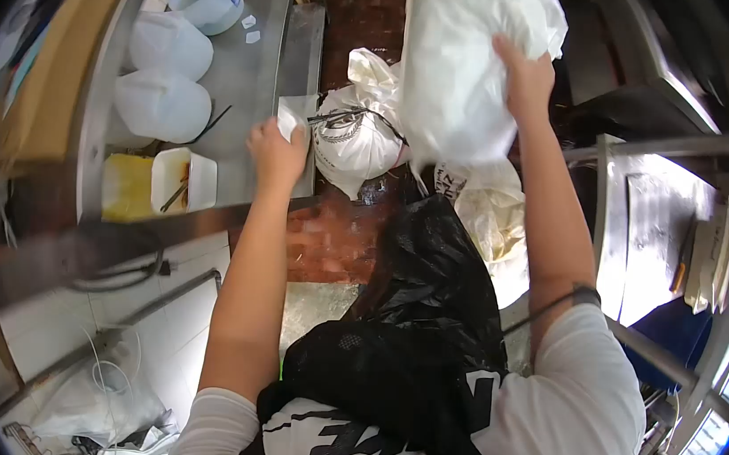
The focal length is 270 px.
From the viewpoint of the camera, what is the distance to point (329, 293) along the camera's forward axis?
134.8 centimetres

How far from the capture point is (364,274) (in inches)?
47.76

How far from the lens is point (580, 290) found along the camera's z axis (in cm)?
24.2

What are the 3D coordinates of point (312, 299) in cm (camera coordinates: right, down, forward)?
(-26.7, 37.4, 136.2)

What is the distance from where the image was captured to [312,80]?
94.5 cm

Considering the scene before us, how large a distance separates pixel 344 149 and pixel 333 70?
2.231 feet

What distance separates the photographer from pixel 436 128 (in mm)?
358

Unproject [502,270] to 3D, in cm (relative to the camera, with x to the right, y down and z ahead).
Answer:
(46.2, 14.2, 82.6)

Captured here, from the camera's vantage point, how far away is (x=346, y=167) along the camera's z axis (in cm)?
83.9

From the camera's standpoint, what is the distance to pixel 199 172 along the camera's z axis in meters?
0.474

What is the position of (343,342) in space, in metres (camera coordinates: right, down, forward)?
(-0.023, 0.124, 0.278)

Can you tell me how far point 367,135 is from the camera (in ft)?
2.554

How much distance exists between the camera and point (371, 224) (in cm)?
119.5

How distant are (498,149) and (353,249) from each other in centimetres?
86.5
